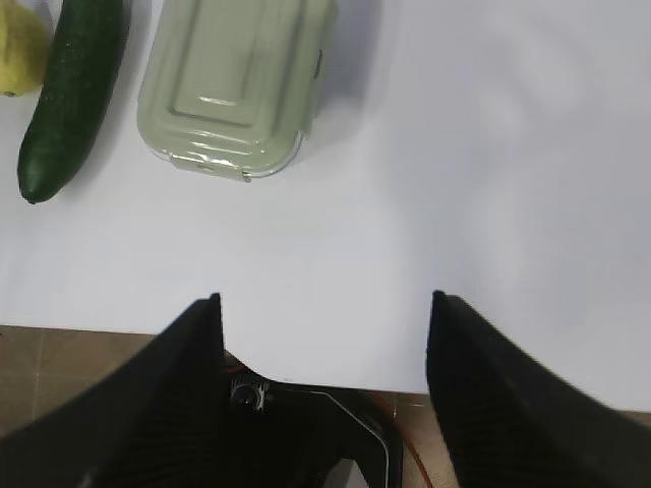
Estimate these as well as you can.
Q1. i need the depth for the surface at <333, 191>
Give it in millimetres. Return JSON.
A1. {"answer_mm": 332}

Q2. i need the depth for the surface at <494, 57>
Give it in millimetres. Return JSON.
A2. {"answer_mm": 327}

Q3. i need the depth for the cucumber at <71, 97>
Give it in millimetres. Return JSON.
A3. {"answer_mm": 331}

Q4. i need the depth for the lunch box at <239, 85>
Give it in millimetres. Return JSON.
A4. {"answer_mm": 286}

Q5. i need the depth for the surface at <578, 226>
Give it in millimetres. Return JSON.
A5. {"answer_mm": 305}

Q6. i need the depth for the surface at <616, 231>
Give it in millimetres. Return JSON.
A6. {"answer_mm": 301}

